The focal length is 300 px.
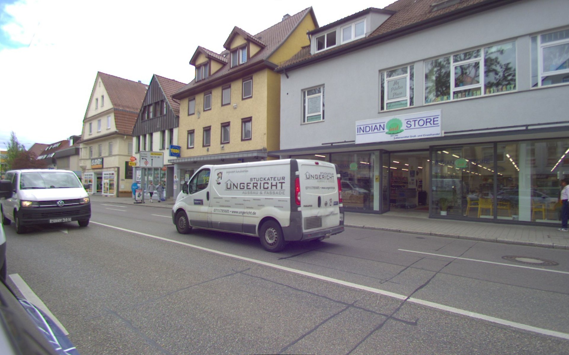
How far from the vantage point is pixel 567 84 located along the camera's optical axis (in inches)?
378

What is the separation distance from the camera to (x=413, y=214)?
13.2 m

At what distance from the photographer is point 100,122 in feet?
124

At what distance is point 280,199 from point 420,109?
9.31 m

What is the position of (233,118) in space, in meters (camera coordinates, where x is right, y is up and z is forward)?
(-3.26, 3.96, 20.55)

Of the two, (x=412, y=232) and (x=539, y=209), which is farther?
(x=539, y=209)

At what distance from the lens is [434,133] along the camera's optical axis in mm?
11187

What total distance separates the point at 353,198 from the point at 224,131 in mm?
17108

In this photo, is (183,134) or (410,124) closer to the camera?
(410,124)

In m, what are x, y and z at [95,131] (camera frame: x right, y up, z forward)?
(-23.98, 5.69, 38.38)

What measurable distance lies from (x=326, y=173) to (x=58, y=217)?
899 centimetres

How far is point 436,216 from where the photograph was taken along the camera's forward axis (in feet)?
39.6

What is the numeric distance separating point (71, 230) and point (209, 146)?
1376 centimetres

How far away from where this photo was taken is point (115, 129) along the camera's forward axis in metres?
34.1

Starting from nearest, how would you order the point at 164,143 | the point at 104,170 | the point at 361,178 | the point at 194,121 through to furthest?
the point at 361,178
the point at 194,121
the point at 164,143
the point at 104,170

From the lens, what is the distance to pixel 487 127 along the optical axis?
10.2 m

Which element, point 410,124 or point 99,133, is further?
point 99,133

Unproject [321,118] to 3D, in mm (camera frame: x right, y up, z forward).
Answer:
(2236, 3000, 15818)

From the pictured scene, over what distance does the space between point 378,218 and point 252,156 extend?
41.4 feet

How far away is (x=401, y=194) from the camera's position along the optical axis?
16.2 m

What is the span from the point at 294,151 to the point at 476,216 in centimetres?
836

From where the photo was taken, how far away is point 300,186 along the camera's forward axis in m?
5.71

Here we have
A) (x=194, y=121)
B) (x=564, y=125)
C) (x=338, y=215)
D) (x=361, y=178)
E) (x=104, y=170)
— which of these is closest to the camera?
(x=338, y=215)
